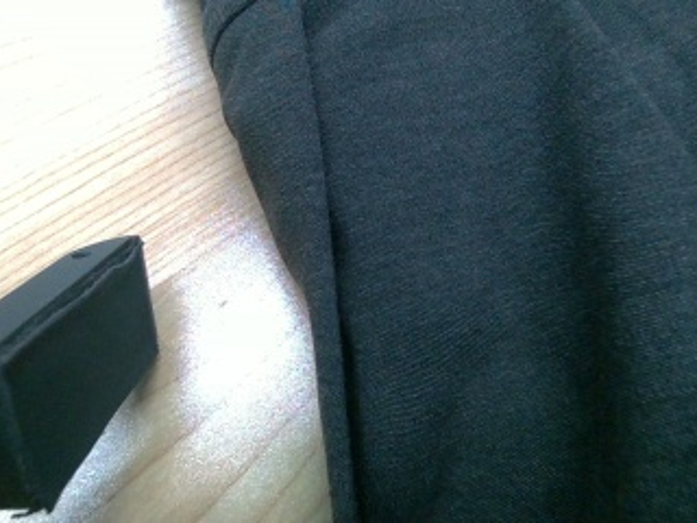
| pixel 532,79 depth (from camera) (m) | 0.09 |
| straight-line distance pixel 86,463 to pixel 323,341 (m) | 0.05 |
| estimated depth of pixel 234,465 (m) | 0.09 |
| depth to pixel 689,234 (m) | 0.07 |
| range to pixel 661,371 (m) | 0.07 |
